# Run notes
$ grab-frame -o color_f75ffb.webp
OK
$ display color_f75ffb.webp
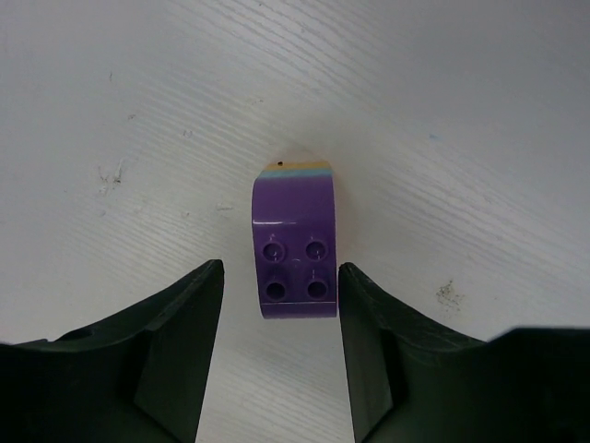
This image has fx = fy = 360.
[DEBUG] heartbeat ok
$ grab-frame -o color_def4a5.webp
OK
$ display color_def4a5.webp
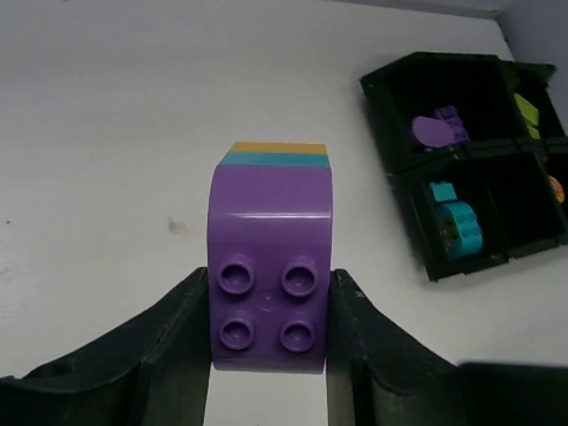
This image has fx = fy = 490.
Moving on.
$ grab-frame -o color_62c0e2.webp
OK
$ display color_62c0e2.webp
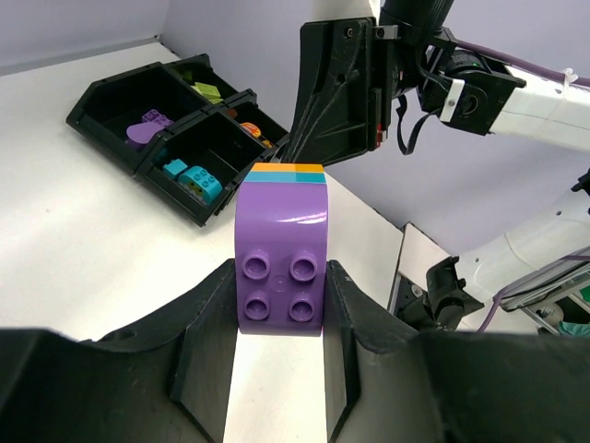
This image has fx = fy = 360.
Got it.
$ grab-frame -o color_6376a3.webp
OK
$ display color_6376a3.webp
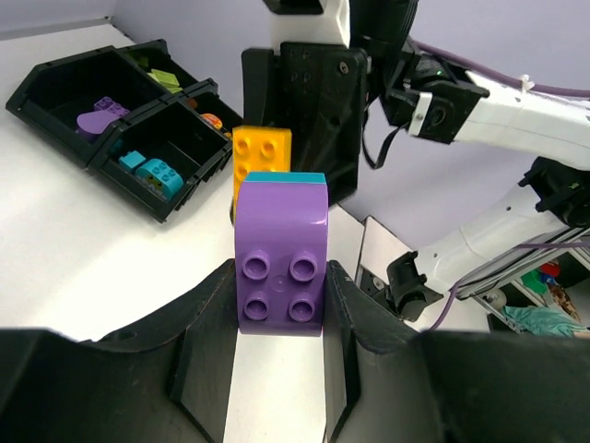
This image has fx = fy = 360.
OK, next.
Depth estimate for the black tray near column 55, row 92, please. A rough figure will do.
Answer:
about 0.49 m
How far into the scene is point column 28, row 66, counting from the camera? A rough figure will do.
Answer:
about 0.54 m
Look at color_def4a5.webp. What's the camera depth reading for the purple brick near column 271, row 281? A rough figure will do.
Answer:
about 0.12 m
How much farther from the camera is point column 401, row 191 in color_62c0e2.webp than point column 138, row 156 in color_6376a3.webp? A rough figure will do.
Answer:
0.33 m
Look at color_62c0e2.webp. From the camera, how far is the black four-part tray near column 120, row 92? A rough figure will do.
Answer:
about 0.54 m
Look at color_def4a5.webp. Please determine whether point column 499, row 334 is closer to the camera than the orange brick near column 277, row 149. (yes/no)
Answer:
no
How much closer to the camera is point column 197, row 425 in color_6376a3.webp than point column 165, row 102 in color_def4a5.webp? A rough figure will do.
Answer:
0.37 m
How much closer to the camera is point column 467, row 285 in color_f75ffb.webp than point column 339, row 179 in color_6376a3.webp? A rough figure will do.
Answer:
0.07 m
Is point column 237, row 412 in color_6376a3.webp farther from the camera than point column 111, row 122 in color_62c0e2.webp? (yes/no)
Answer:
no
